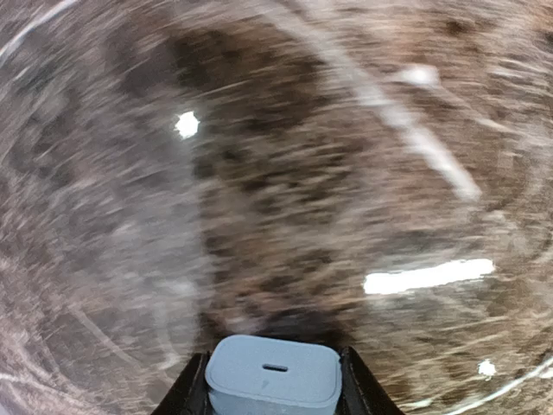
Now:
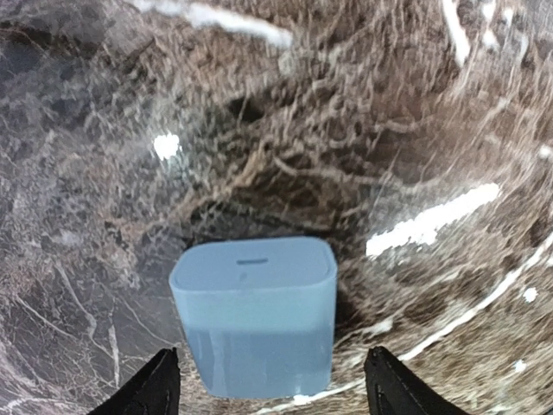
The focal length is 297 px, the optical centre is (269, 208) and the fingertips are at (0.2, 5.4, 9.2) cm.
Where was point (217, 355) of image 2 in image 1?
out of view
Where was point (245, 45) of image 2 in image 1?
[451, 191]
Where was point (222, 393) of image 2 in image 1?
out of view
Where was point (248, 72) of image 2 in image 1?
[442, 212]
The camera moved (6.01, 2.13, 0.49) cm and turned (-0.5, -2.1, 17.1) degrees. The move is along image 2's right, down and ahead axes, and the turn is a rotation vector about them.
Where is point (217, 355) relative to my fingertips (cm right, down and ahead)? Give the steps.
In image 1: out of view, so can't triangulate
Estimated depth ≈ 7.8 cm
Right of the camera ≈ -1.5 cm
Down from the camera ≈ 4.3 cm
From the fingertips = (right, down, depth) − fingertips = (-1.5, 4.3, 7.8) − (0.2, 5.4, 9.2) = (-1.7, -1.1, -1.4) cm
Would closing now pinch that exact spot? maybe
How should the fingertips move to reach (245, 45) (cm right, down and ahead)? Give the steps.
In image 1: (451, 191)
Lens distortion: too large to triangulate
Estimated depth ≈ 7.2 cm
Right of the camera ≈ -0.6 cm
Down from the camera ≈ -4.4 cm
From the fingertips = (right, down, depth) − fingertips = (-0.6, -4.4, 7.2) − (0.2, 5.4, 9.2) = (-0.8, -9.8, -2.0) cm
Would closing now pinch that exact spot? no
